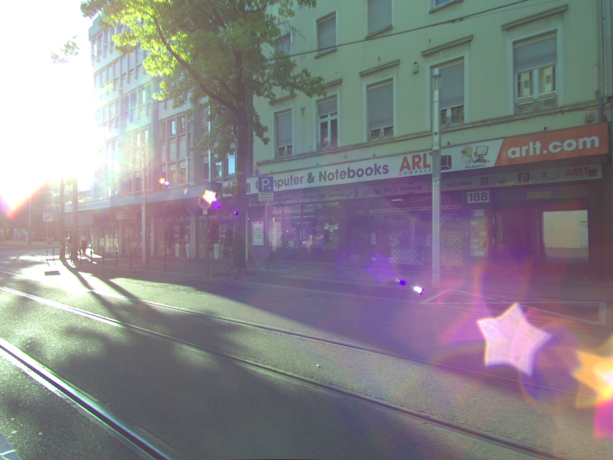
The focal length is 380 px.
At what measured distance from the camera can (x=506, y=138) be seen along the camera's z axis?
10976 mm

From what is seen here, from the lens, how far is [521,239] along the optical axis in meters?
17.2

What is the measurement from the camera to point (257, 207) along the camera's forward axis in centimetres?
1941

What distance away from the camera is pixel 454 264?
13.6 m

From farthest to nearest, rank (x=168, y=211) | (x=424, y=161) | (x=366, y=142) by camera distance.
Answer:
(x=168, y=211), (x=366, y=142), (x=424, y=161)

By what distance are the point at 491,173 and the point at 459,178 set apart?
1.00 metres

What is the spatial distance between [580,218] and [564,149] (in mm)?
25716

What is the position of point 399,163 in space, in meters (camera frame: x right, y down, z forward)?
(3.03, -2.13, 12.87)

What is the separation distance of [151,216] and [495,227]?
836 inches

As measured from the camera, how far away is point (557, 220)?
32.2 meters

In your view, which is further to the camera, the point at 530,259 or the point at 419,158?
the point at 530,259

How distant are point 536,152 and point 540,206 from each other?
1346cm

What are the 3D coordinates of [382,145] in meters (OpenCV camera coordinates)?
(2.96, -3.24, 15.28)

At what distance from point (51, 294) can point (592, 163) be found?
48.1ft

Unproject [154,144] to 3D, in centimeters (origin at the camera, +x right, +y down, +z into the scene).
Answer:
(-1059, -575, 2583)

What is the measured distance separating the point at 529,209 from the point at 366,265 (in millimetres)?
10102

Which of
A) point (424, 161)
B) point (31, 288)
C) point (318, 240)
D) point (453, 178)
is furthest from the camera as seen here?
point (318, 240)

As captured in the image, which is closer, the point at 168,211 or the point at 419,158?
the point at 419,158

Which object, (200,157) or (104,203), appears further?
(104,203)

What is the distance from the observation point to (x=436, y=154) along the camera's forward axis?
12137 millimetres

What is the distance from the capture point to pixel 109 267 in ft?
54.2

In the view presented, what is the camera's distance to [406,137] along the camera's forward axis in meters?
14.7

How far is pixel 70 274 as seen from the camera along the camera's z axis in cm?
1327
